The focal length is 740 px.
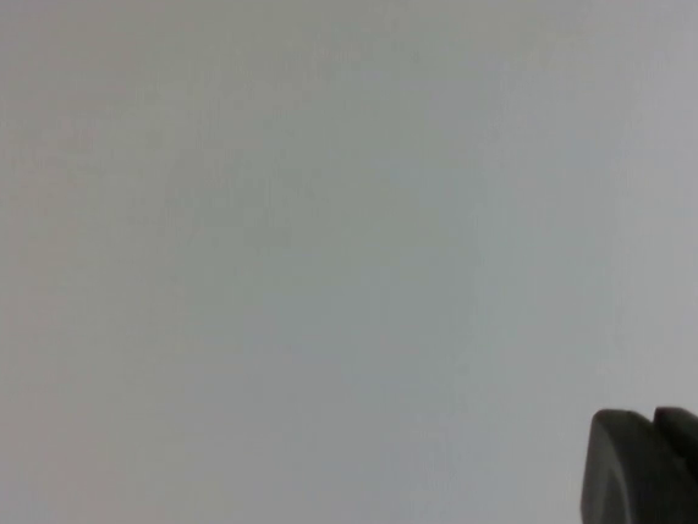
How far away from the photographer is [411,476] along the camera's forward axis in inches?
19.68

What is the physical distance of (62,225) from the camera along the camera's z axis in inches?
18.93

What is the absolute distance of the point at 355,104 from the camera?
0.480 m

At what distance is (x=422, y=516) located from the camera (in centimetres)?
50.0

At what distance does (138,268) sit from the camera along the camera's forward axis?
1.589 ft

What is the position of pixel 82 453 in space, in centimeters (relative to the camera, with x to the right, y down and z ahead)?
(-17.6, 12.7, 49.2)

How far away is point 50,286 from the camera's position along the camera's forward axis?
0.484 metres

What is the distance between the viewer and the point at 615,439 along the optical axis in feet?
0.325

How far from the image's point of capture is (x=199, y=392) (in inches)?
19.32

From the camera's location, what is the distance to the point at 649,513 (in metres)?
0.080
